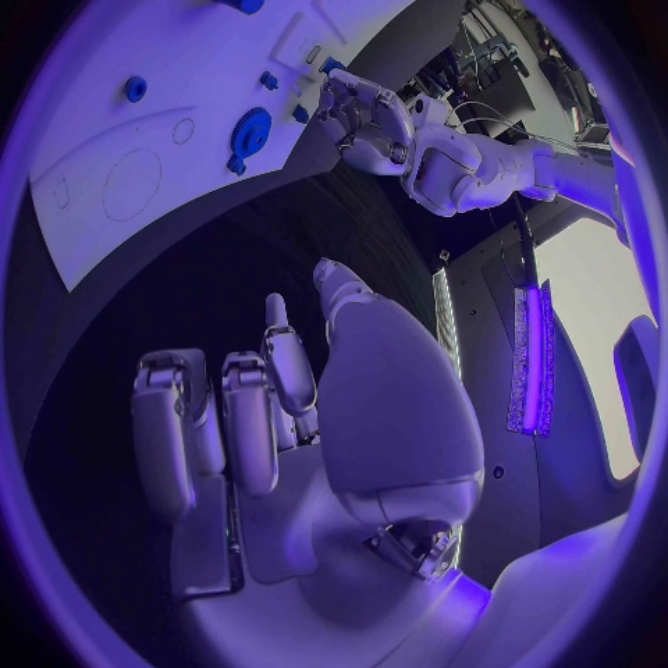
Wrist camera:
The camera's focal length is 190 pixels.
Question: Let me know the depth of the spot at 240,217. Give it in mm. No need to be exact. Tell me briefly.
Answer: About 362 millimeters from the camera.

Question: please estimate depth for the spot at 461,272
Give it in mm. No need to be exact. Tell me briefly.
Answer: Roughly 2155 millimeters.

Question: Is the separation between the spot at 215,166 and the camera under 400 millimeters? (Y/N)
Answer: Y

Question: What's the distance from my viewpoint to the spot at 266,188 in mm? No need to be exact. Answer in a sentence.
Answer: It's about 419 millimeters away.

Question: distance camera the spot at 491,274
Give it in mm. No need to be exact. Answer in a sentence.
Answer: I'd say 1648 millimeters.

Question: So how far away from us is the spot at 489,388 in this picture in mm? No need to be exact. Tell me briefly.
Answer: About 1164 millimeters from the camera.

